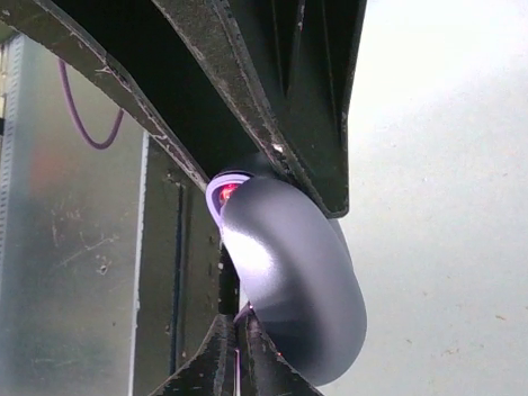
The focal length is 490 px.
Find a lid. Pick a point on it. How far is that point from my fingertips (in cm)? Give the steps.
Where the fingertips would meet: pixel (239, 325), depth ≈ 14.9 cm
Lid: pixel (302, 290), depth ≈ 11.5 cm
Forward = object depth - fingertip depth = 11.5 - 14.9 = -3.4 cm
Right of the fingertips ≈ 1.5 cm
Down from the fingertips ≈ -1.2 cm
Total distance = sqrt(forward^2 + right^2 + down^2) = sqrt((-3.4)^2 + 1.5^2 + (-1.2)^2) = 3.9 cm
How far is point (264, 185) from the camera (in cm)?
12.1
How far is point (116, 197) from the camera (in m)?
0.58
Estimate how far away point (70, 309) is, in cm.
61.8
